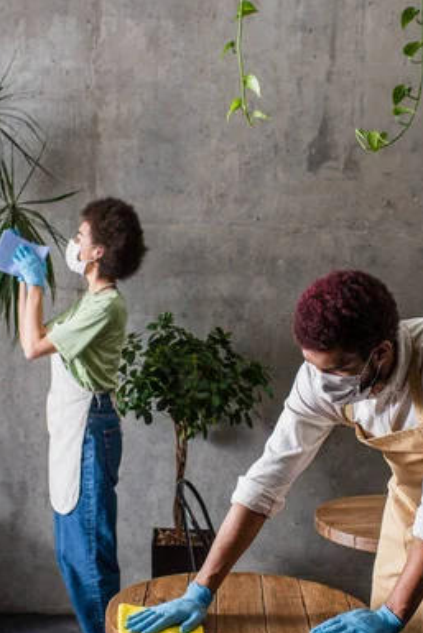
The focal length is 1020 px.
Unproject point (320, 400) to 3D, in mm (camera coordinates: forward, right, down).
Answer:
(2314, 247, 191)

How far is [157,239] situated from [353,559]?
1715 mm

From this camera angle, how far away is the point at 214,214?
15.1 ft

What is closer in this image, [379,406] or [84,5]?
[379,406]

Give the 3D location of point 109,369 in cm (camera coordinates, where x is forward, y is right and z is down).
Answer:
(364, -36, 19)

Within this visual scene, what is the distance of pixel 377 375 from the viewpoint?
86.2 inches

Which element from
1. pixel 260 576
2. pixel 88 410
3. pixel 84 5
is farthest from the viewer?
pixel 84 5

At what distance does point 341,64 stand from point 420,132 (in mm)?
467

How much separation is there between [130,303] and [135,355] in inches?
10.6

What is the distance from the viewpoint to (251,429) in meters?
4.63

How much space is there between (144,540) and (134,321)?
3.26 feet

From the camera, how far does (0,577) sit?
15.2 ft

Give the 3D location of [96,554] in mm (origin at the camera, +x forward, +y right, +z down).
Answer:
(3593, -404, 837)

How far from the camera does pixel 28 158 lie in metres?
4.53

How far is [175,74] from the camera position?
179 inches

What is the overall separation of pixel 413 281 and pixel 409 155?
57cm

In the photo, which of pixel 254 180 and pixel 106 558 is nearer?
pixel 106 558

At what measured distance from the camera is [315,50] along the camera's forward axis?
456cm

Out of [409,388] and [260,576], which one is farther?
[260,576]

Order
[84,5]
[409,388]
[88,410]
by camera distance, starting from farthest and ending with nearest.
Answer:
[84,5] → [88,410] → [409,388]

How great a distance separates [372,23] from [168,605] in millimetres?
3131

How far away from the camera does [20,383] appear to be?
15.1 ft

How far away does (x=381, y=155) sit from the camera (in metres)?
4.59
